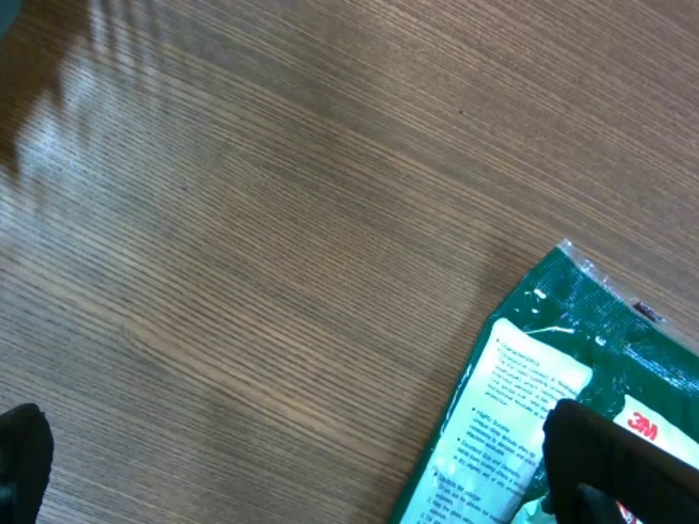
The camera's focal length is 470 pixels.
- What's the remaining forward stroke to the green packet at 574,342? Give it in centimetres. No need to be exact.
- 12 centimetres.
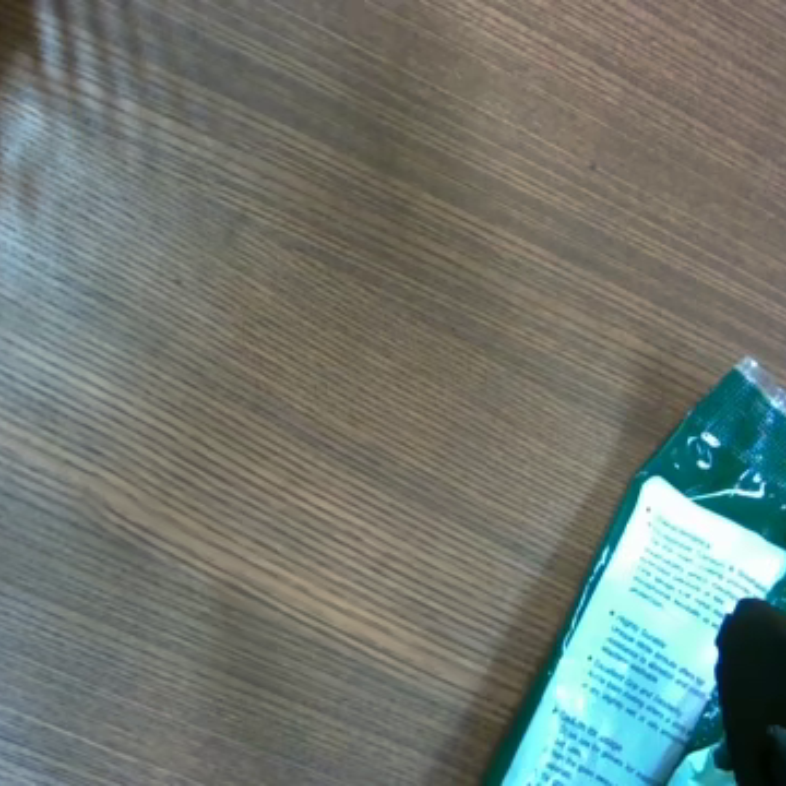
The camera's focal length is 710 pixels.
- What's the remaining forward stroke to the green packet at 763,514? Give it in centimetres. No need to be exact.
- 12 centimetres.
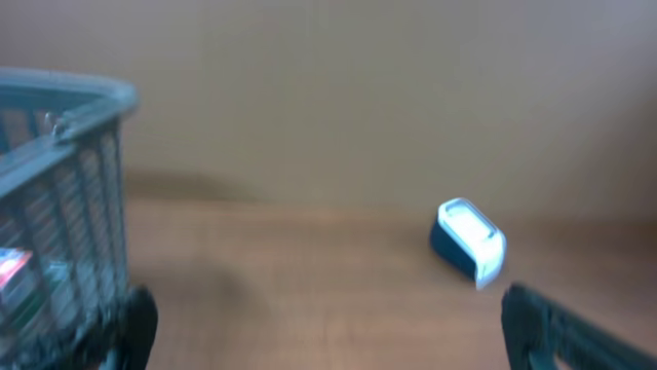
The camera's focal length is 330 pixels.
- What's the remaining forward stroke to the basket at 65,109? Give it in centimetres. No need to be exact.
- 29 centimetres.
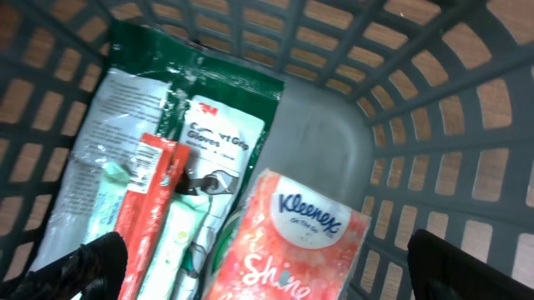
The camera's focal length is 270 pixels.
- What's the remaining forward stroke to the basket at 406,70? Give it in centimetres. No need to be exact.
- 9 centimetres.
